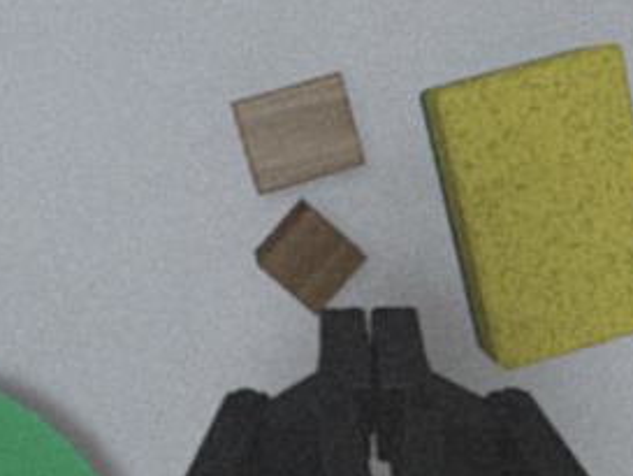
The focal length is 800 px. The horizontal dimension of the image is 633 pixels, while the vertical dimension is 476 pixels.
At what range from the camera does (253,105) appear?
9.88 inches

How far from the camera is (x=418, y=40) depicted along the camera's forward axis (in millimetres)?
273

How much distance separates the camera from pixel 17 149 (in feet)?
0.86

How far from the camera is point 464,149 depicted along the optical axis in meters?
0.26

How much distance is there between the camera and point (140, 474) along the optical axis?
0.29 m
